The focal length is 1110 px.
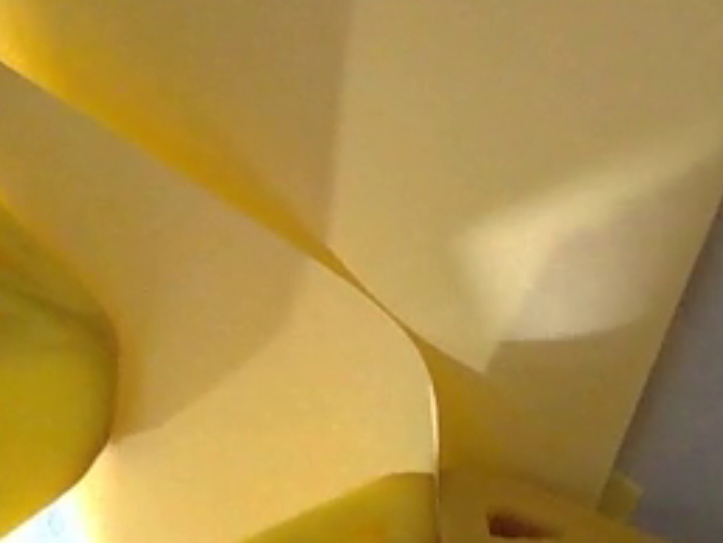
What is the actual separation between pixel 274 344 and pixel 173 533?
0.027 meters

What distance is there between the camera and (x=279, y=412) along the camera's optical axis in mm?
106

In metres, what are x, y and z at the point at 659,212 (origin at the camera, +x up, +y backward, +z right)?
(0.004, -0.079, 0.022)

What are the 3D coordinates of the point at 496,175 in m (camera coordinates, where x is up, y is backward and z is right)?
(0.008, -0.087, 0.011)

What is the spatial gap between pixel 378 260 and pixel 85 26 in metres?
0.044

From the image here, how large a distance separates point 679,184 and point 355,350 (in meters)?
0.034

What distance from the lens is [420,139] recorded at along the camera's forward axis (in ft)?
0.299

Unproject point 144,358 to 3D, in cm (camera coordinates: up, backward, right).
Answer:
(-0.8, -11.5, -2.2)

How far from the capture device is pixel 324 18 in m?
0.095

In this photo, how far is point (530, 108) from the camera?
8.4 centimetres

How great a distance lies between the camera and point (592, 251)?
83 mm

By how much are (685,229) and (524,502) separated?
0.024 m

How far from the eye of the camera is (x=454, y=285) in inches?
3.60

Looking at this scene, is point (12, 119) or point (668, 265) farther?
point (12, 119)

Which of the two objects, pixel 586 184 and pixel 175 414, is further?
pixel 175 414

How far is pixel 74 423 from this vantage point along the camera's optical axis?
0.345ft

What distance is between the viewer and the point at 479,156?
3.45 inches

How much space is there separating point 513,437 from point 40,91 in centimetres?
6.4

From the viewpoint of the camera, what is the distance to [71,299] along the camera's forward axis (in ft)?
0.350

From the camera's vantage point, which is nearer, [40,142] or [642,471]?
[642,471]
